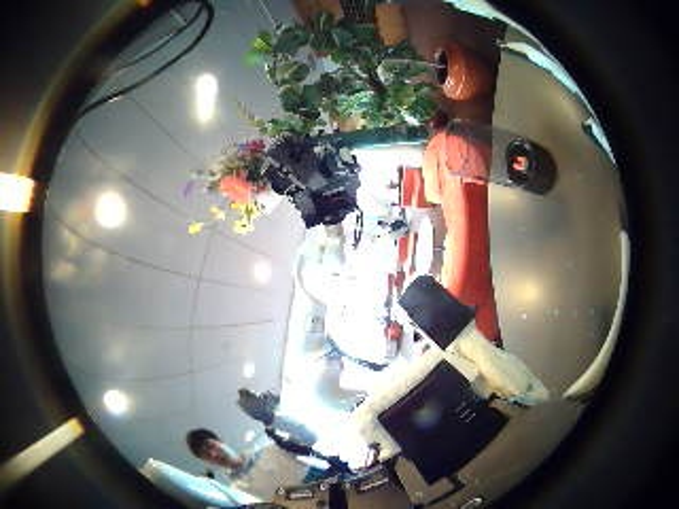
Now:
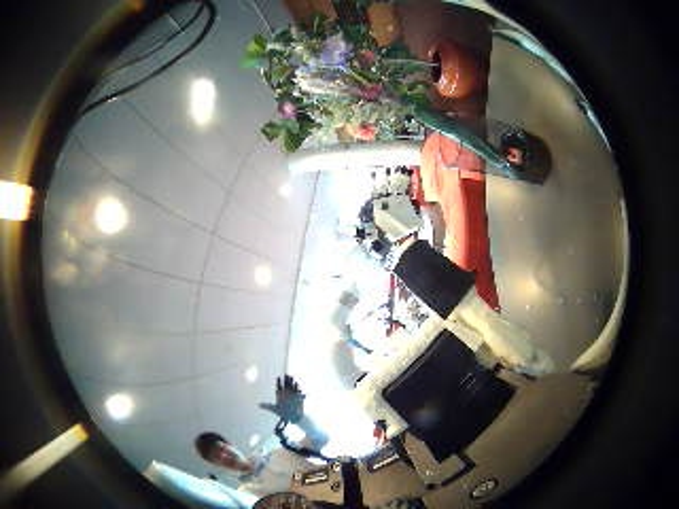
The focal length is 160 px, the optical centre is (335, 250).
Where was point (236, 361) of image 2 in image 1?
[234, 358]
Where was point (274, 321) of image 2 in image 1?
[273, 318]
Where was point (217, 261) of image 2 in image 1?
[217, 258]
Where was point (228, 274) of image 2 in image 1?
[227, 271]
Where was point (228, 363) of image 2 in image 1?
[225, 360]
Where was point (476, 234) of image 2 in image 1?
[476, 238]
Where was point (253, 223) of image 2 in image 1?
[254, 220]
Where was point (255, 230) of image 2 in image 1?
[256, 227]
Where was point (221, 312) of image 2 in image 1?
[220, 309]
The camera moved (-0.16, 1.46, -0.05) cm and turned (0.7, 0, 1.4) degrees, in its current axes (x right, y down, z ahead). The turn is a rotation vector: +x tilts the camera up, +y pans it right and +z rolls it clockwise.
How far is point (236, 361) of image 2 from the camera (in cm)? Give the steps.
Same point in image 1: (234, 358)
Lens distortion: too large to triangulate
Depth by eye ≈ 178.6 cm
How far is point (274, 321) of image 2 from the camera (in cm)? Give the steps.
Same point in image 1: (273, 318)
Lens distortion: small
Corrected for the turn = (273, 318) rotated by (-0.7, 0, -1.4) degrees = (274, 322)
Parallax in y = 322 - 321 = 1 px, too small to triangulate
Depth by eye ≈ 285.5 cm
